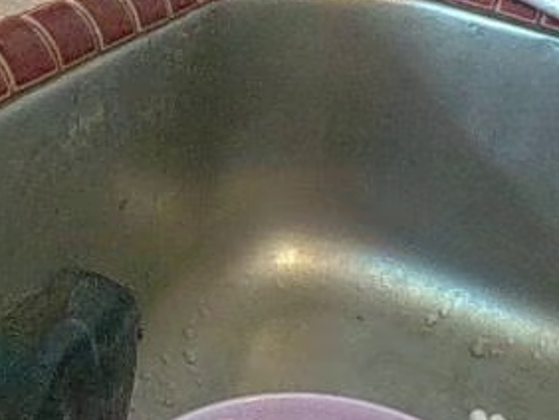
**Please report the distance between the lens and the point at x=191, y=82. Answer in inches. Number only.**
11.6

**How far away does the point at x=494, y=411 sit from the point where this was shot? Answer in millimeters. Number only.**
345

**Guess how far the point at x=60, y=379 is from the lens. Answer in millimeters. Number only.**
71

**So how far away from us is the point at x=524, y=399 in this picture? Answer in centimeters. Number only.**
35.3

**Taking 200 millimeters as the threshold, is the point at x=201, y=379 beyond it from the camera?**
Yes

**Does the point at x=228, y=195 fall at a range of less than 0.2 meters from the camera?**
No

